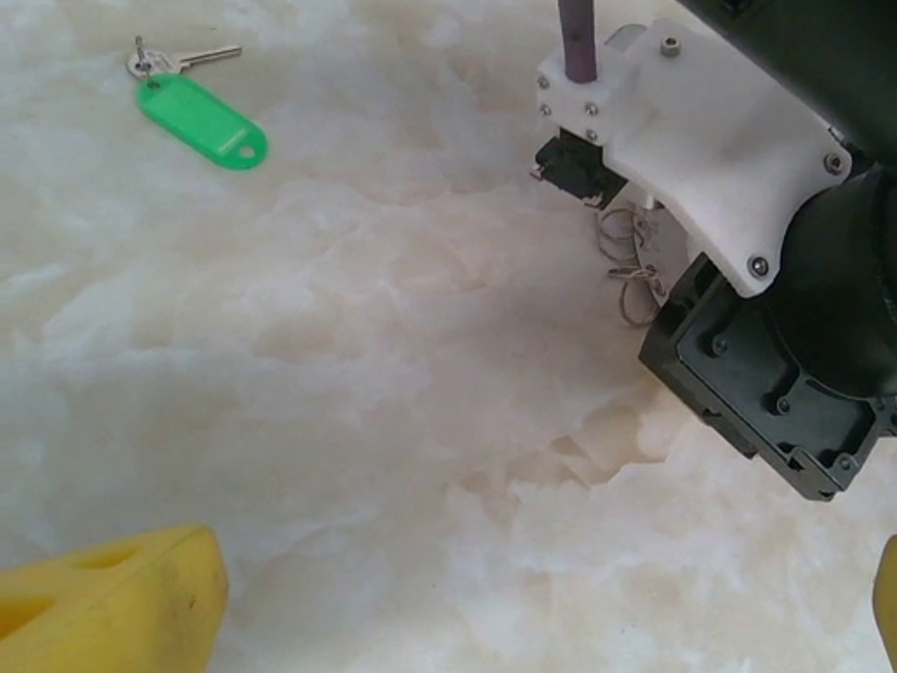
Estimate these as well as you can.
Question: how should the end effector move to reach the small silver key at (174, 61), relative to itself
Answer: 0.143 meters to the left, 0.046 meters up and 0.203 meters forward in the hand's frame.

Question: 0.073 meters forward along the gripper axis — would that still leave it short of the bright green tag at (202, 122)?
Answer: Yes

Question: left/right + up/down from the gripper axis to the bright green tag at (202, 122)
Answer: To line the gripper up with the bright green tag at (202, 122) in its own frame, it should move 0.126 meters to the left and 0.027 meters up.

